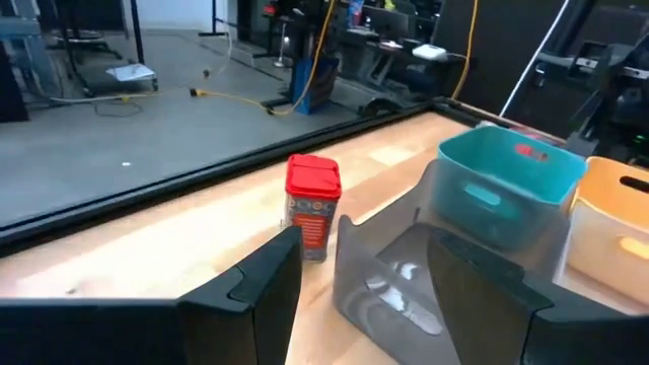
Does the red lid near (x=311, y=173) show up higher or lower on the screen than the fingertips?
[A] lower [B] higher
[B]
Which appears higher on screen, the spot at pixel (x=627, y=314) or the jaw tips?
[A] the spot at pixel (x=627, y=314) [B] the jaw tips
[B]
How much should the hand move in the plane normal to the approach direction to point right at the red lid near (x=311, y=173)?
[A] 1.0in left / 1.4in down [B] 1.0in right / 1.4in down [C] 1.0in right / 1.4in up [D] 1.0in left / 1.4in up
[A]
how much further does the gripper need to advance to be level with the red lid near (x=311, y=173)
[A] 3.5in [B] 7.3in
[B]
